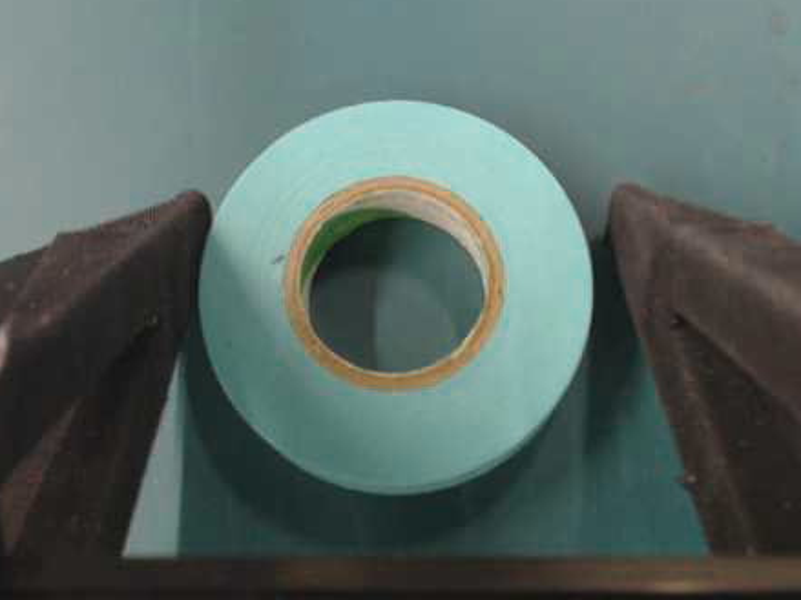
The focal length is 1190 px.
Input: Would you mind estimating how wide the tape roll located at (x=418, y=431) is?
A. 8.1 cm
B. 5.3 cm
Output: B
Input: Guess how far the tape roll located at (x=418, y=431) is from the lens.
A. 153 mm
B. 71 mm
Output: A
